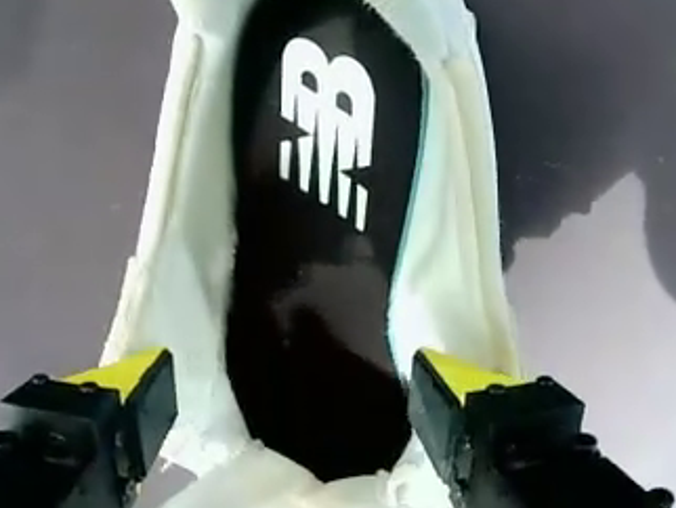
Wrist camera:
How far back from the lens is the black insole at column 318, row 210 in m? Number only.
0.144

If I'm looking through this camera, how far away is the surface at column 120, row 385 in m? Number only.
0.086

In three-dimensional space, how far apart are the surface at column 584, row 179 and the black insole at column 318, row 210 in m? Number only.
0.118

